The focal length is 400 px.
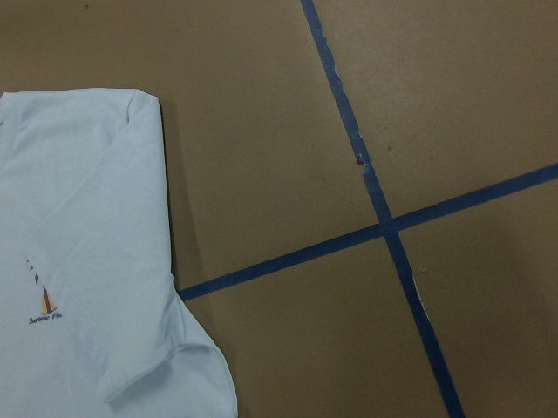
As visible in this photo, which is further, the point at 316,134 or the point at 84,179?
the point at 84,179

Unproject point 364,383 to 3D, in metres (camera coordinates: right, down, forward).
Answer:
(0.058, 0.122, 0.280)

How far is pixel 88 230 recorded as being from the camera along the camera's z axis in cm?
36.7

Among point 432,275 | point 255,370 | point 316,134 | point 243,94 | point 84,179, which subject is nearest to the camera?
point 432,275

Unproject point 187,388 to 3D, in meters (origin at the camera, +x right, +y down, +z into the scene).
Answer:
(-0.071, 0.140, 0.311)

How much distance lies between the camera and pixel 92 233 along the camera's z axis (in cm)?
36.5

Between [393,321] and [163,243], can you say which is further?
[163,243]

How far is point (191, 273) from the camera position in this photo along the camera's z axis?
0.33m

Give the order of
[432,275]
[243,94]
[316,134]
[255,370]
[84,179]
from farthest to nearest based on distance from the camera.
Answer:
[84,179] > [243,94] > [316,134] > [255,370] > [432,275]

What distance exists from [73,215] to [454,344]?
0.34 meters

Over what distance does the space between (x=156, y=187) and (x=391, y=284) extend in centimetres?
21.3

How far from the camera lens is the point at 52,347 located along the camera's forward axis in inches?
13.92

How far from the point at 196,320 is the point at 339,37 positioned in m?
0.26

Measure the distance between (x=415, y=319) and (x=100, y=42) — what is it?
1.288ft

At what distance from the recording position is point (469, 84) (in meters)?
0.30

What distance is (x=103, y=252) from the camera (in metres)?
0.36

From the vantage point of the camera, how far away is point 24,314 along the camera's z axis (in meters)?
0.37

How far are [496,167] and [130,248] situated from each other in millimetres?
296

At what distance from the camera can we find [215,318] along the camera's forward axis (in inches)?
12.56

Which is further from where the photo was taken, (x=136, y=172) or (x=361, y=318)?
(x=136, y=172)

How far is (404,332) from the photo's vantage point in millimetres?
280

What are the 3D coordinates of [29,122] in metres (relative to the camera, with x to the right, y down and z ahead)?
(-0.259, -0.088, 0.414)

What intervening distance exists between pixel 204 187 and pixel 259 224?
0.198 ft
